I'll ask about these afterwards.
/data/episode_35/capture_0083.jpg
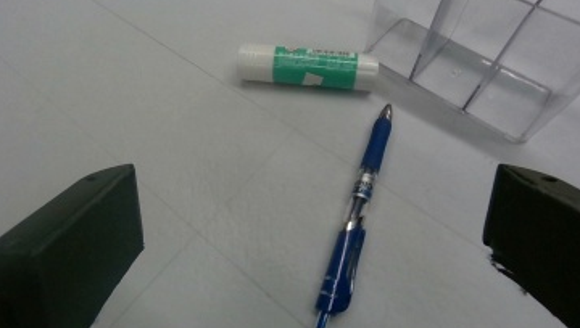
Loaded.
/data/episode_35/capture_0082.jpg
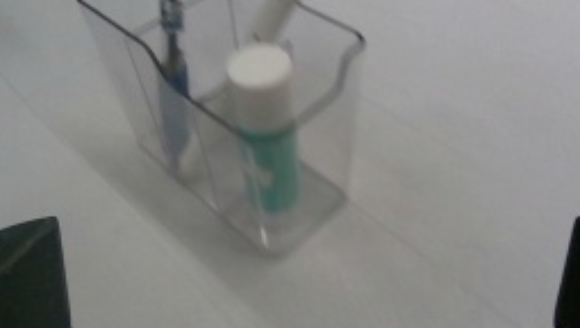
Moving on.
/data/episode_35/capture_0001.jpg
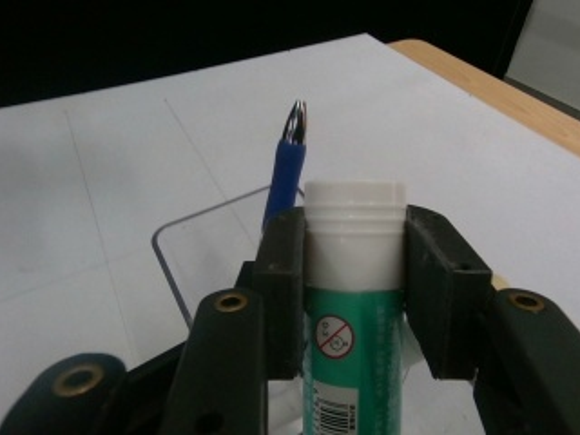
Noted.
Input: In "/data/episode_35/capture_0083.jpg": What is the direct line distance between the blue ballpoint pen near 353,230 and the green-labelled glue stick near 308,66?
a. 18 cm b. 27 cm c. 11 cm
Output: c. 11 cm
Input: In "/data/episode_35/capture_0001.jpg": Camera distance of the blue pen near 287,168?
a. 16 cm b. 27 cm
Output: a. 16 cm
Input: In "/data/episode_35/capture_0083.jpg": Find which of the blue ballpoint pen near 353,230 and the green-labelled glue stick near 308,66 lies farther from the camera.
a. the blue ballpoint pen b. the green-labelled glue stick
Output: b. the green-labelled glue stick
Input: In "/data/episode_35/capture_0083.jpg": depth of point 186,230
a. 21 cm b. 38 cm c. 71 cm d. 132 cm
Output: a. 21 cm
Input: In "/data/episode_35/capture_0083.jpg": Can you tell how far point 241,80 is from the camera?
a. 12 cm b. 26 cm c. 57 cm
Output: b. 26 cm
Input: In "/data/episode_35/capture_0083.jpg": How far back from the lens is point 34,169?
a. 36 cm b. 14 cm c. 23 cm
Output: c. 23 cm
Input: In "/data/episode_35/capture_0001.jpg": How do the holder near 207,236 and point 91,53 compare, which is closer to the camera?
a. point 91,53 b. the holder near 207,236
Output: b. the holder near 207,236
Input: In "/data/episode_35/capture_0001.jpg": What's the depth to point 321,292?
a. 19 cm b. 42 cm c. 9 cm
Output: c. 9 cm
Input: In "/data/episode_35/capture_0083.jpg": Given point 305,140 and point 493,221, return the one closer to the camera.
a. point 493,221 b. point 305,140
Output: a. point 493,221
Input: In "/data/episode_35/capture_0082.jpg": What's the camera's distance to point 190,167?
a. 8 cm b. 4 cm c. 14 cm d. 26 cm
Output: d. 26 cm
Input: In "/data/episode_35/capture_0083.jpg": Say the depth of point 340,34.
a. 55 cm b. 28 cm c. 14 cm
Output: b. 28 cm
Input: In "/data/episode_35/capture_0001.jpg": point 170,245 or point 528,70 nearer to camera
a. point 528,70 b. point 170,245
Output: b. point 170,245
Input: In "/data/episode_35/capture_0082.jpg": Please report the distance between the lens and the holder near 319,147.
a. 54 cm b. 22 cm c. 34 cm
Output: b. 22 cm
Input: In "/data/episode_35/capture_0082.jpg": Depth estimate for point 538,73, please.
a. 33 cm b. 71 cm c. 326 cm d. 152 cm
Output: a. 33 cm
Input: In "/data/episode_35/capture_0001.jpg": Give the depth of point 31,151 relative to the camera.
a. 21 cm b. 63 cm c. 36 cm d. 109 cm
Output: c. 36 cm
